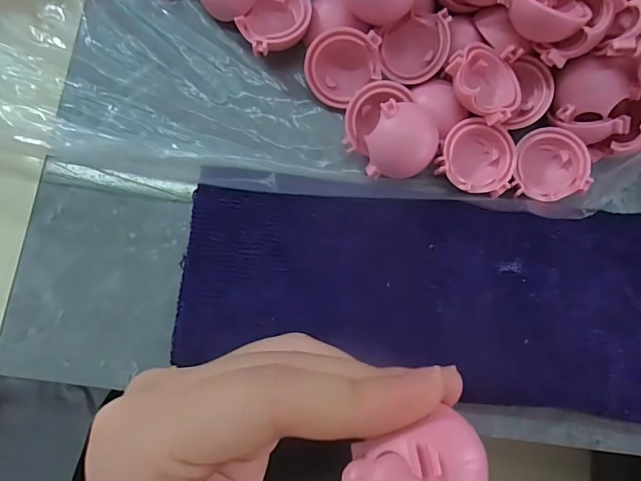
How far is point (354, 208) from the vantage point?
0.562ft

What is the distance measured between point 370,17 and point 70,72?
12.0 centimetres

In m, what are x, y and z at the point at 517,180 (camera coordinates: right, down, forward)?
(0.080, -0.024, 0.174)

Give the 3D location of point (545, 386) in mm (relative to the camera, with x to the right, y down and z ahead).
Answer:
(89, 58, 170)

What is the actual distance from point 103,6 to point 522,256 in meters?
0.197

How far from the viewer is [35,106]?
0.176 m

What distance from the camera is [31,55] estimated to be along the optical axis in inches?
7.14

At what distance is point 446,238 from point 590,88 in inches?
3.15

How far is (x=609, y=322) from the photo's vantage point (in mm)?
171

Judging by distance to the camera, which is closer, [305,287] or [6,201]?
[305,287]

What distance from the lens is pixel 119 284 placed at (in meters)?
0.173

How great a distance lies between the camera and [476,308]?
17.1 centimetres

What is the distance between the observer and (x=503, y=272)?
0.173 metres

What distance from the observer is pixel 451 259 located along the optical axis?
0.172 meters

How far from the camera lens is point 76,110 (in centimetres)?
17.9

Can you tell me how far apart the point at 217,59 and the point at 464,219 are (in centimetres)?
12.0

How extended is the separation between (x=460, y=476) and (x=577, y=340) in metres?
0.101

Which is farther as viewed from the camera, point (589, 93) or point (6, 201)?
point (6, 201)

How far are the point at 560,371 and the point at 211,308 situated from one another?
0.138m

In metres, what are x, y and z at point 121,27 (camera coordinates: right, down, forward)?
(-0.080, -0.086, 0.184)
